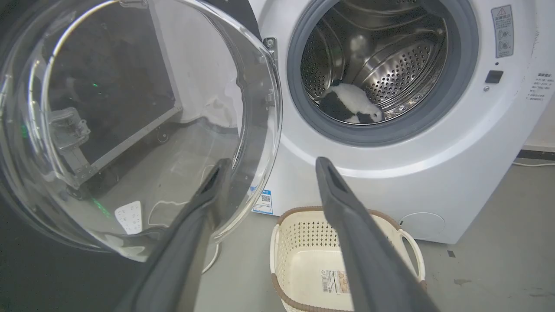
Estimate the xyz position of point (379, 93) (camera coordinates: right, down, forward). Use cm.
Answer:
(35.9, -20.2, 73.0)

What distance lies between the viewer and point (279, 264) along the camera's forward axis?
48.2cm

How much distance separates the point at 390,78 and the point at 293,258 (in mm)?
664

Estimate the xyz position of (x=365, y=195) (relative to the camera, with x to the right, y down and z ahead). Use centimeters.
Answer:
(23.3, 11.5, 55.1)

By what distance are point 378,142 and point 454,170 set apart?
0.17m

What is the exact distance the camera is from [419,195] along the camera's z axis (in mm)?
511

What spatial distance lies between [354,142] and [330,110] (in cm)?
20.0

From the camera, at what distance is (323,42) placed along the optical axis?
72.4cm

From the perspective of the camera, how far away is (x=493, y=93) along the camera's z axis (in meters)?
0.37

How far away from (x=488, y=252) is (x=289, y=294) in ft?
1.91

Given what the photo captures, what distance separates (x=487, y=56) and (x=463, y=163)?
0.22 metres

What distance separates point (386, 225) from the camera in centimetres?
51.4

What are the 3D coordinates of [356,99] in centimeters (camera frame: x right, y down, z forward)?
(24.7, -16.1, 65.0)

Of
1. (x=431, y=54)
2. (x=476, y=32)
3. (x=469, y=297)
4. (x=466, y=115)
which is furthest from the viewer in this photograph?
(x=431, y=54)

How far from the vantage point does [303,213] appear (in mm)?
563

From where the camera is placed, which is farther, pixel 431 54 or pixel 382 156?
pixel 431 54

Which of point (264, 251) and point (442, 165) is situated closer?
point (442, 165)

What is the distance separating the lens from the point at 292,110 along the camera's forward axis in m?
0.49

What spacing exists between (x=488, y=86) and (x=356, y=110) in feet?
1.03

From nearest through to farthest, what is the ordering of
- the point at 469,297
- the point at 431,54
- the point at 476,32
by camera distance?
the point at 476,32, the point at 469,297, the point at 431,54

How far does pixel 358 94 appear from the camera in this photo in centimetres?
65.9

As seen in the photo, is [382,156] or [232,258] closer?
[382,156]

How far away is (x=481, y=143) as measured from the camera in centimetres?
40.5
